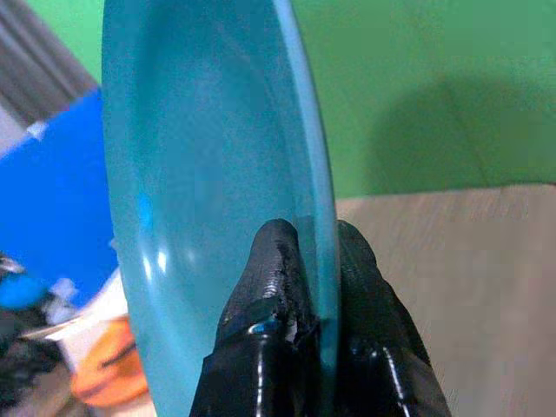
Which is at a greater distance from the camera, the surface at 112,17 or the surface at 109,378?
surface at 109,378
Let me check the distance from the surface at 155,289 to the surface at 330,307. Measure in inches. No need to be exact.
7
How far off is the surface at 109,76 from whoever took this picture? Measure in inches. No need to be exact.
7
The surface at 109,378 from the surface at 109,76, distance? Measure in inches. No need to be exact.
15
Judging from the image, how far is the surface at 241,280 from the surface at 135,281? Measure in inches. No need to be exact.
7
